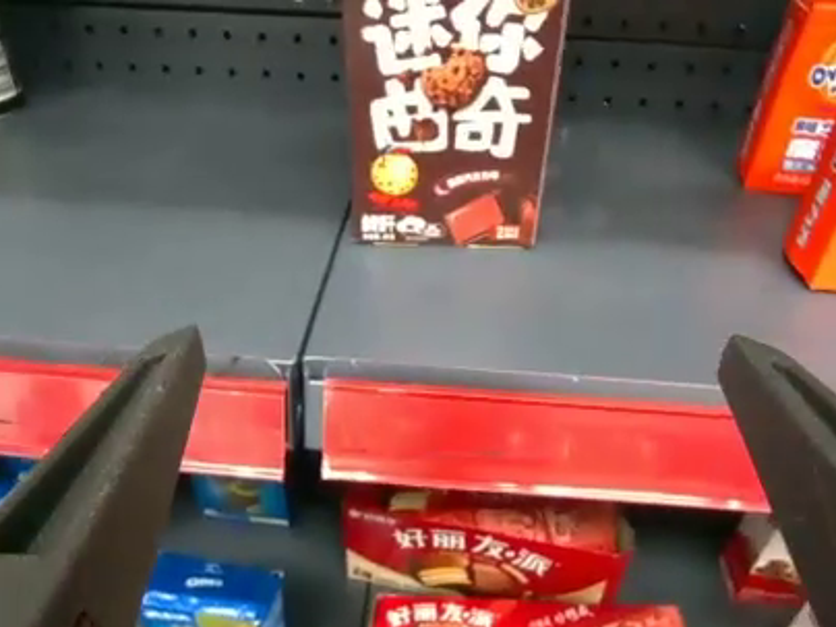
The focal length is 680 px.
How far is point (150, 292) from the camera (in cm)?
28.1
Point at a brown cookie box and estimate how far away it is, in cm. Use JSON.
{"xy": [454, 114], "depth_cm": 27.9}
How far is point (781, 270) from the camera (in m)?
0.310
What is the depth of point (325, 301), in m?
0.281
